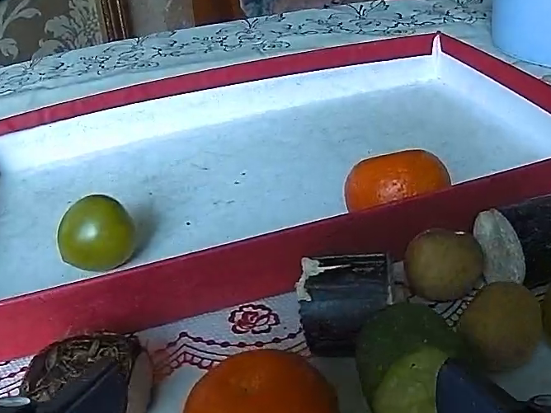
With a barrier placed midway between the green fruit @ (x=96, y=232) and the mandarin @ (x=397, y=178), which side of it in the image, left or right, would the arm reach to grab the mandarin @ (x=397, y=178)?
a) left
b) right
b)

To narrow the gap between the mandarin @ (x=397, y=178) and the green fruit @ (x=96, y=232) by nudging only the green fruit @ (x=96, y=232), which side of the green fruit @ (x=96, y=232) do you touch, right or left, in the camera's view?
a) right
b) left
b)

